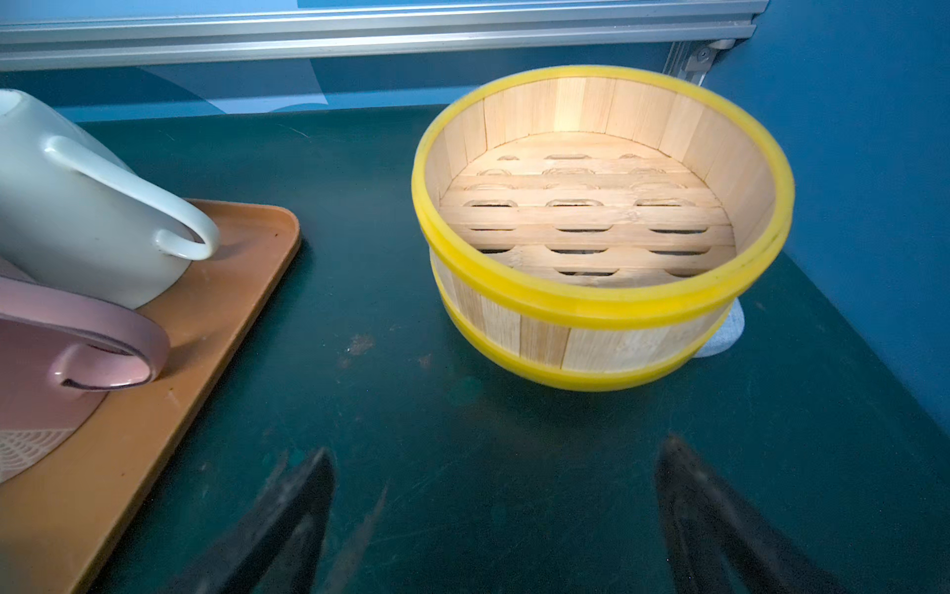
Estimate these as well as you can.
To line up with the white mug, the gripper must shift left.
You point straight at the handle near (104, 168) after moving 7.2 inches left and 2.4 inches up.
Looking down the gripper's axis, the fingertips are behind the handle near (104, 168) by 4.0 inches.
The remaining forward travel before the fingers are even with the white mug is 4.0 inches.
